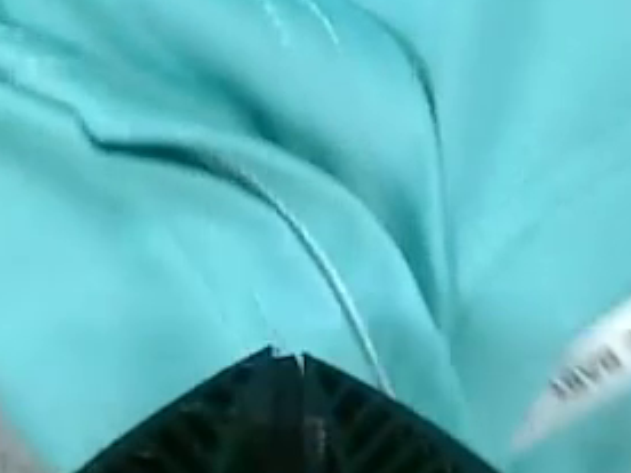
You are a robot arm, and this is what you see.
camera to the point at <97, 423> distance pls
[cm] 14.8 centimetres
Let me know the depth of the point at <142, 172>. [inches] 5.4 inches
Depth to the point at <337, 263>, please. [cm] 14.2 centimetres
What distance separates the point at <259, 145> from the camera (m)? 0.138 metres
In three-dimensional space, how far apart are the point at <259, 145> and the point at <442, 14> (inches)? 1.2 inches
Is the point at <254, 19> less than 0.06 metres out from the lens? no
